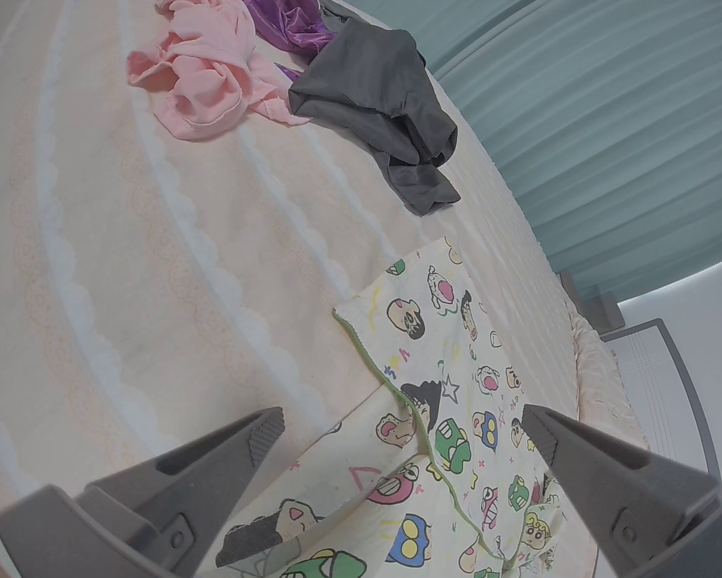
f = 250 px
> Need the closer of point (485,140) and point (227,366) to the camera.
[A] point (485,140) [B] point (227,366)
[B] point (227,366)
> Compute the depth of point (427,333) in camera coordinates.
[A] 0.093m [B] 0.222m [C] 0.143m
[B] 0.222m
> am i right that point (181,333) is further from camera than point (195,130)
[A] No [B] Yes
[A] No
